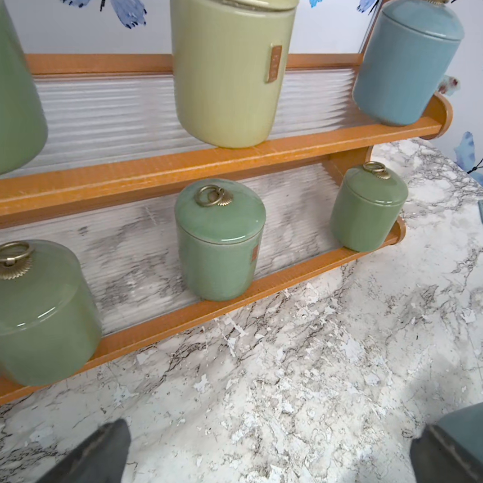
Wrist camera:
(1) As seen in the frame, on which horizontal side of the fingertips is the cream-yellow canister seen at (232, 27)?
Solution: left
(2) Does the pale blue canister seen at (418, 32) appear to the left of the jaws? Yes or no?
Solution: no
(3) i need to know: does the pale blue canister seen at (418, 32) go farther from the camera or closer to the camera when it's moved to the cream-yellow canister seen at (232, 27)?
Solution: closer
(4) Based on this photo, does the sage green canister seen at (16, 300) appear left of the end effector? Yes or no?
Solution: yes
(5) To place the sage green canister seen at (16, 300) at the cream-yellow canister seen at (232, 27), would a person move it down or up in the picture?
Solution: up
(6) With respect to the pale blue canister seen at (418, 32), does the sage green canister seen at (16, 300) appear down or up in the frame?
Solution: down
